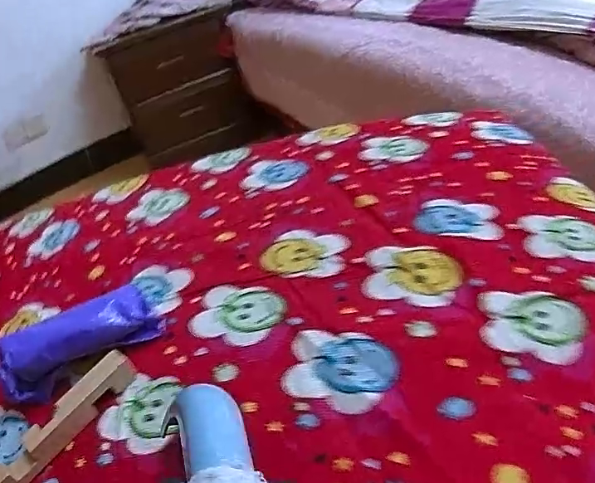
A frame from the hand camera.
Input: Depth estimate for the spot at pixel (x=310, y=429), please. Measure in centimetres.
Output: Roughly 15 cm from the viewpoint.
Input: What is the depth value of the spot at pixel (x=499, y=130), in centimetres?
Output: Close to 31 cm.
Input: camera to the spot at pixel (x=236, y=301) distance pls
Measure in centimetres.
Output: Its depth is about 22 cm.
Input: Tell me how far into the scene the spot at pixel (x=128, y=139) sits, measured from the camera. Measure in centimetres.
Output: 196 cm from the camera.
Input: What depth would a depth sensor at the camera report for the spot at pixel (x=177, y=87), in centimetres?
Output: I'd say 164 cm.
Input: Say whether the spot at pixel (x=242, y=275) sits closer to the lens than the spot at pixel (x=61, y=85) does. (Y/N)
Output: Y
